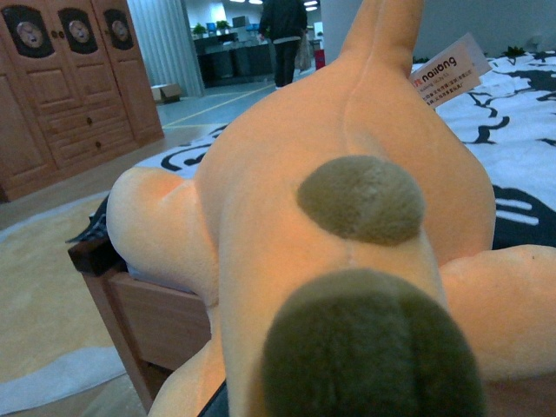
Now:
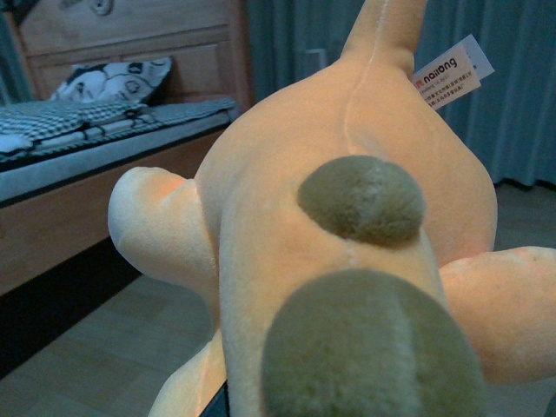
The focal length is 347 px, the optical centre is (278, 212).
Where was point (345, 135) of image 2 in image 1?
moved
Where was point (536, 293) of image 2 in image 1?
moved
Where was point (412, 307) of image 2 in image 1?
on the gripper
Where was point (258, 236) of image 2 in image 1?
moved
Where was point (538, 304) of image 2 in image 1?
moved
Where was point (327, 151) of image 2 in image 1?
moved
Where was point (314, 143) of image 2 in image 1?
moved
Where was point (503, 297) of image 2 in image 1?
moved
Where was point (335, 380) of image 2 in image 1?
on the gripper
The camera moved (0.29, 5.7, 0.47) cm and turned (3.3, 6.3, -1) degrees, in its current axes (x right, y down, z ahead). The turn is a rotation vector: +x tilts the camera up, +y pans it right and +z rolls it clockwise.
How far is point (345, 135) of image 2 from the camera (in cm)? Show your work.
Match in image 1: it moved, so can't triangulate
Depth ~ 9.6 cm
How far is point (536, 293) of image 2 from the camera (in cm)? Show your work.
Match in image 1: it moved, so can't triangulate
Depth ~ 9.7 cm
